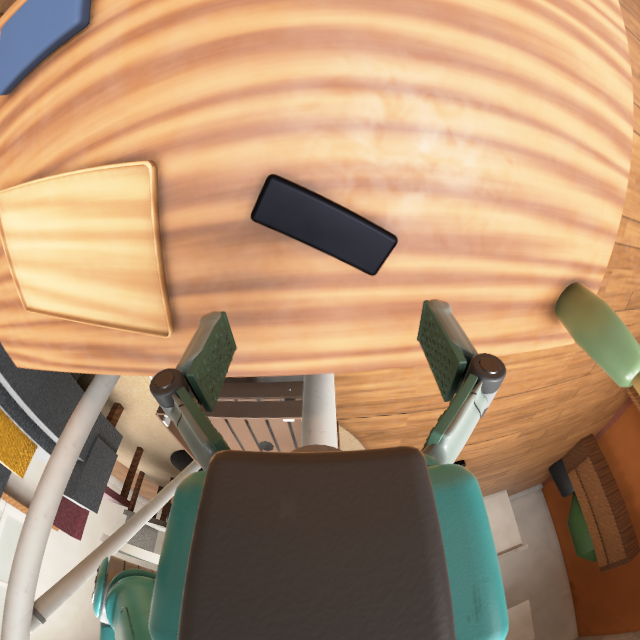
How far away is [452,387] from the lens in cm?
9.9

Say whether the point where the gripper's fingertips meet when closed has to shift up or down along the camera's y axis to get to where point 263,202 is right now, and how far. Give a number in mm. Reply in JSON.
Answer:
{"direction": "up", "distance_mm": 108}

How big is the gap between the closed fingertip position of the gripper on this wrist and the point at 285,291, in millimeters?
173

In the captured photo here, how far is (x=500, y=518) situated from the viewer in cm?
227.3

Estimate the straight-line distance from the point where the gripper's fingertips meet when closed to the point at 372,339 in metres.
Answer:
0.22

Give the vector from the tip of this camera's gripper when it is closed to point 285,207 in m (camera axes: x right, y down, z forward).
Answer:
(-0.034, -0.104, 0.097)

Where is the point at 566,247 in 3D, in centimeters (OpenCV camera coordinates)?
(33.2, -9.8, 25.7)

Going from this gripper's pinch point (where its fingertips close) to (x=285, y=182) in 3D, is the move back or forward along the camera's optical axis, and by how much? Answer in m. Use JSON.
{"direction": "forward", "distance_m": 0.084}

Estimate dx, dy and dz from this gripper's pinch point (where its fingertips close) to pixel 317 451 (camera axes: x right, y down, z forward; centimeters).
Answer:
(-0.3, 1.7, -9.9)

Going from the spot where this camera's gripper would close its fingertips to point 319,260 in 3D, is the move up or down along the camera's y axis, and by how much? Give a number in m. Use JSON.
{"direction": "up", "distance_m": 0.064}

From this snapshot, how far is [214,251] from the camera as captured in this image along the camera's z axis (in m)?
0.27

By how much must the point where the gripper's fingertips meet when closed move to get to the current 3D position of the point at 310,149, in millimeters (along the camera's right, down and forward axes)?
(-11, -154, 77)

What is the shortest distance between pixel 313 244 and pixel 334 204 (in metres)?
0.04

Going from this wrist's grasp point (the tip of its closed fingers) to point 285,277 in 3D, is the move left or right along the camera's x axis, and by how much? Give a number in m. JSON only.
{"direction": "left", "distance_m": 0.039}

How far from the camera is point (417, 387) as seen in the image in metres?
1.13

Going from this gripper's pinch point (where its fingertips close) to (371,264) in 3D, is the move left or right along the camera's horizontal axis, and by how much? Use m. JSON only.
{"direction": "right", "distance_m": 0.049}

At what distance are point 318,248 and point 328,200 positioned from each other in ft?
0.16

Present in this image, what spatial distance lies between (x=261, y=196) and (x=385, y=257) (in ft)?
0.43

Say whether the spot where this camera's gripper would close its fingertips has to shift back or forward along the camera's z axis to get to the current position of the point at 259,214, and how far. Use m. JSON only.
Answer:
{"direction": "forward", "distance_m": 0.100}

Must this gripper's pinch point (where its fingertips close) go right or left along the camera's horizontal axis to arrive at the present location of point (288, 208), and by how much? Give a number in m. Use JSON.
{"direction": "left", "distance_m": 0.031}
